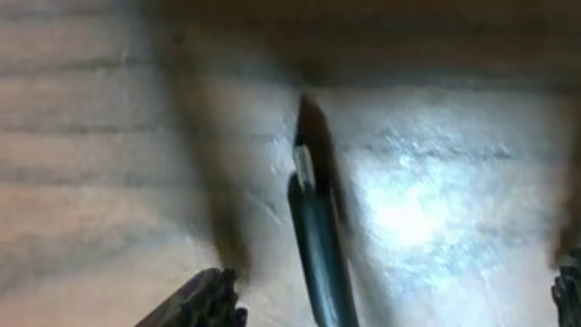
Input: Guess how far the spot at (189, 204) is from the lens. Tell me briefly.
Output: The depth is 9.5cm.
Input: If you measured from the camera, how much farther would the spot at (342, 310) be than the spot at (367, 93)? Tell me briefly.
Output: Just about 2.3cm.
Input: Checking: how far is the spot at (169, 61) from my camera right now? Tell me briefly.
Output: The camera is 7.8cm from the spot at (169, 61).
